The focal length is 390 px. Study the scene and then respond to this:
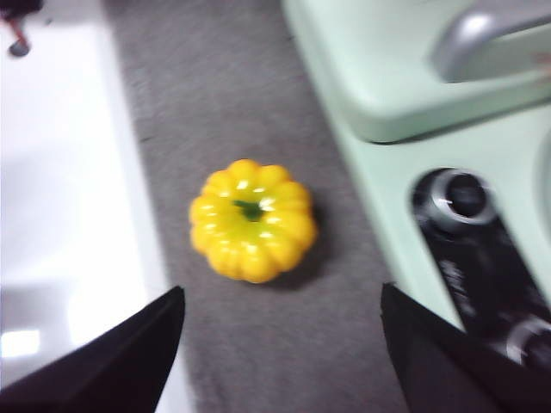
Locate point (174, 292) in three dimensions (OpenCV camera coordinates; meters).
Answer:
(-0.032, 0.026, 0.115)

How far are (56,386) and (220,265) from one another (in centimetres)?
16.7

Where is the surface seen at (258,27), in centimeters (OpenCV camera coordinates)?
(-2.2, -16.3, 35.5)

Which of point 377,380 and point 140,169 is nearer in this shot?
point 377,380

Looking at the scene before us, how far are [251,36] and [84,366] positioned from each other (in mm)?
331

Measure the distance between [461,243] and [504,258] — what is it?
2.4 centimetres

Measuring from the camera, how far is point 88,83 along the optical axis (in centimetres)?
33.8

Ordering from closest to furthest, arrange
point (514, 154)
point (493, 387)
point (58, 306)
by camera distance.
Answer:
point (493, 387) → point (514, 154) → point (58, 306)

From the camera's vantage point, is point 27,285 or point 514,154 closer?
point 514,154

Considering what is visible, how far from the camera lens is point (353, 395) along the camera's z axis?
24.9cm

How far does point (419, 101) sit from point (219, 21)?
0.222 m

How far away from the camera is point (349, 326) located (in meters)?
0.264

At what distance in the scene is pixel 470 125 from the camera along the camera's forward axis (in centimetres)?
25.0

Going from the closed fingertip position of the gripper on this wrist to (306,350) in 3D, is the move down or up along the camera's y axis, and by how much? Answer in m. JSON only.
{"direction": "down", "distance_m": 0.067}

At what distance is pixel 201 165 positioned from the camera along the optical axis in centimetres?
30.8

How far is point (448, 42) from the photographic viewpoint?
0.208m

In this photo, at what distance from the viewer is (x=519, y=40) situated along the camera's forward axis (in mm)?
217

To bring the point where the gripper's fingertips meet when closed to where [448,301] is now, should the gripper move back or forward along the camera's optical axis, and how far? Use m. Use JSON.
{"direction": "forward", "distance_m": 0.090}

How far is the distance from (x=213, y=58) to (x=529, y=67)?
0.241m

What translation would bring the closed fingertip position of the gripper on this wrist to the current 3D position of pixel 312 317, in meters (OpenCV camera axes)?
(0.019, 0.047, 0.143)

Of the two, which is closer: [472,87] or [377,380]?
[472,87]

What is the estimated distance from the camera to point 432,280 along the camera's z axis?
218 mm

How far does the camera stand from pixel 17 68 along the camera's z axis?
34.6cm

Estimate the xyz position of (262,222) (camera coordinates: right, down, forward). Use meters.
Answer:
(-0.013, 0.011, 0.244)

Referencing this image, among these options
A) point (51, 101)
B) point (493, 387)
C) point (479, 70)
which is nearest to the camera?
point (493, 387)

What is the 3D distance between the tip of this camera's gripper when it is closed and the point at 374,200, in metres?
0.131

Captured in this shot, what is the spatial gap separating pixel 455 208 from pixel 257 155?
0.513 feet
